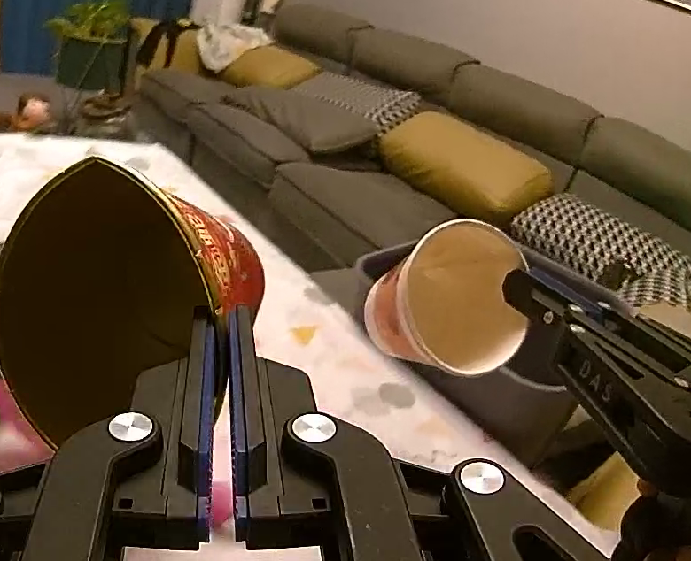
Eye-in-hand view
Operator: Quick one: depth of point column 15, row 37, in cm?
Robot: 253.4 cm
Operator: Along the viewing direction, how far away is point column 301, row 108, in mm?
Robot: 2145 mm
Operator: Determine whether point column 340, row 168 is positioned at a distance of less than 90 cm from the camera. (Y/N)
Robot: N
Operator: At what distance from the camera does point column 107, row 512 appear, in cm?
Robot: 6.5 cm
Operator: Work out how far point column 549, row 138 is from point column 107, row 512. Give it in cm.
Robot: 208.1 cm
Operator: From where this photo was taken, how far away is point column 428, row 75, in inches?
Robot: 88.1 in
